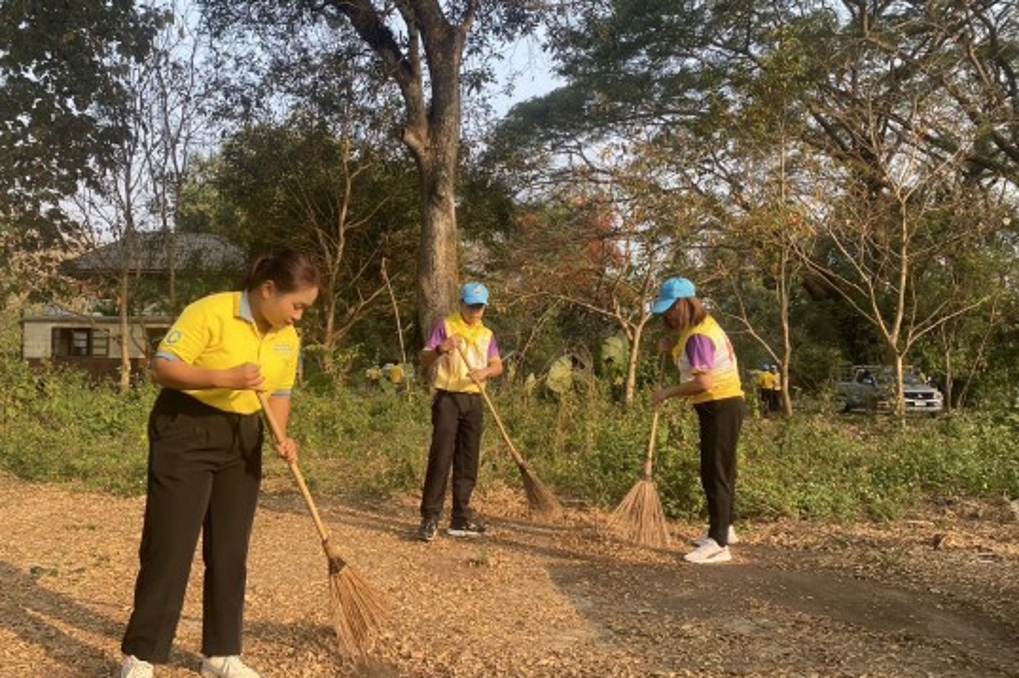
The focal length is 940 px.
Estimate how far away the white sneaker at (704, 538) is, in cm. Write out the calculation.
Edge pixels: (692, 546), (738, 533)
Physical size parallel to the image plane ≈ 30.2 cm
Size in the image = sqrt((738 - 692)^2 + (546 - 533)^2) = 48 px
Distance = focal length * physical size / size in the image = 940 * 30.2 / 48 = 591.4 cm
